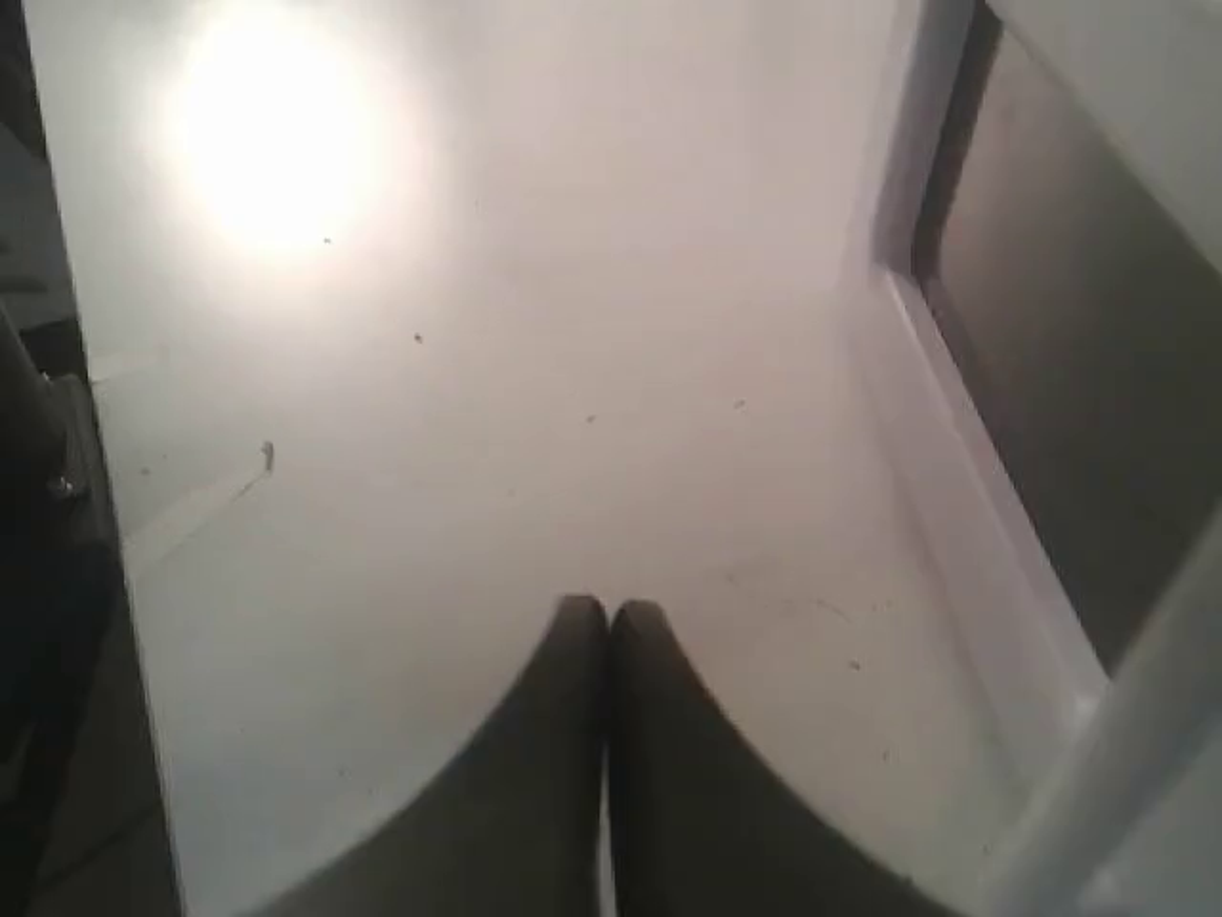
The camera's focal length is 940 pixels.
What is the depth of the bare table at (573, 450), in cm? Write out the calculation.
Real span ≈ 42.8 cm
Opposite edges: (107, 458), (987, 444)
Span in the image = √((987 − 107)² + (458 − 444)²) = 880 px
Distance from the camera = focal length × real span ÷ span in the image = 940 × 42.8 ÷ 880 = 45.7 cm
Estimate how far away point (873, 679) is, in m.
0.37
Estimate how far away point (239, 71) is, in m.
0.78
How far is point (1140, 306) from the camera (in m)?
0.37
